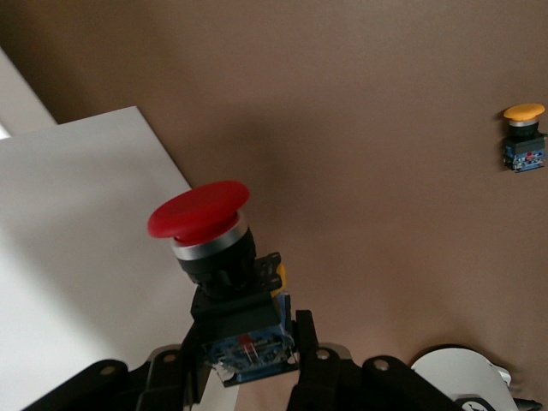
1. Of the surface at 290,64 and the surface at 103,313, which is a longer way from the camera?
the surface at 290,64
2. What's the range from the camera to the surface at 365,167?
about 46.0 centimetres
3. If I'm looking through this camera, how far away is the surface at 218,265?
about 11.7 centimetres
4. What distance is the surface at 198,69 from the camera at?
about 43.4 centimetres
